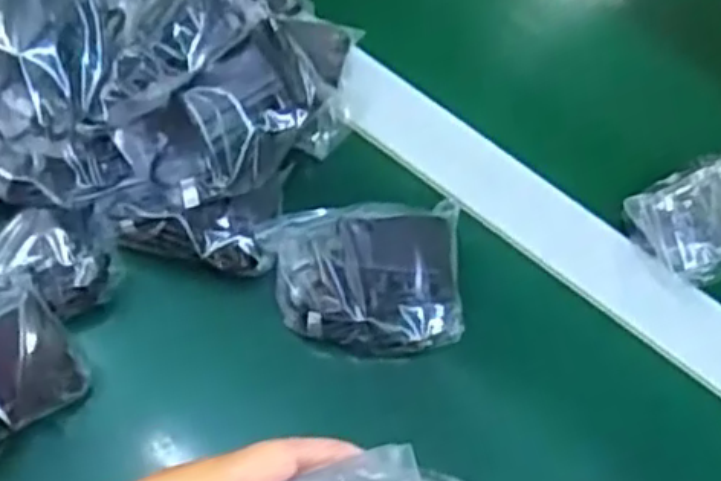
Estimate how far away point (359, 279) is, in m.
0.533
